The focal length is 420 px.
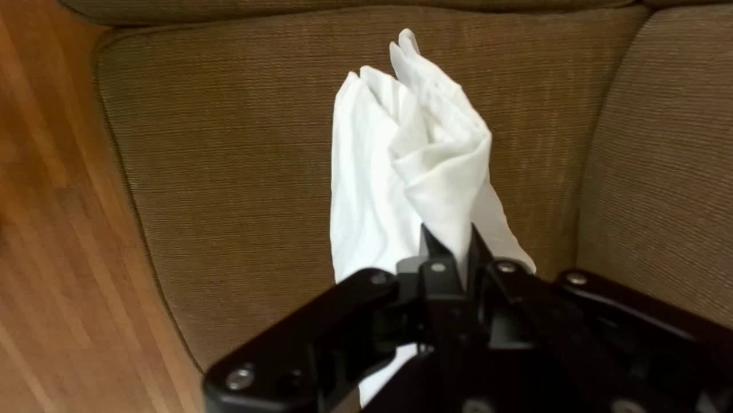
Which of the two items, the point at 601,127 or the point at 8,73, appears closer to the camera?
the point at 601,127

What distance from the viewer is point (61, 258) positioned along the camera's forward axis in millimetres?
1228

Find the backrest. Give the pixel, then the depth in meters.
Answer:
(664, 172), 0.378 meters

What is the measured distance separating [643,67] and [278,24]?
0.37 m

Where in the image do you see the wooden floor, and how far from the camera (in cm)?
(69, 229), 118.5 cm

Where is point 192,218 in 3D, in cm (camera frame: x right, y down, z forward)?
(-22.9, 1.3, 54.6)

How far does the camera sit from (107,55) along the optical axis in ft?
1.53

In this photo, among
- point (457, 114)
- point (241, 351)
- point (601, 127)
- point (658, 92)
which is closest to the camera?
point (241, 351)

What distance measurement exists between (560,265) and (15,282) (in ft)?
4.91

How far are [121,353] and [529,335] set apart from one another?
5.365 ft

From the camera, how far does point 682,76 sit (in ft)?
1.20

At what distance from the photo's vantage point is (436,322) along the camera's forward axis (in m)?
0.09

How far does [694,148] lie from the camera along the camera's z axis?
1.155ft

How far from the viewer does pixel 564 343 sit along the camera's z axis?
0.09m

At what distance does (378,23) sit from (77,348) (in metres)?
1.52

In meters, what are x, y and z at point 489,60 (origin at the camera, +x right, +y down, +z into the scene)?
(0.129, -0.159, 0.452)

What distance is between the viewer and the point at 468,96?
46.7cm

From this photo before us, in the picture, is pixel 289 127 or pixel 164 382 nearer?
pixel 289 127

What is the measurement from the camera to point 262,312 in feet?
2.02
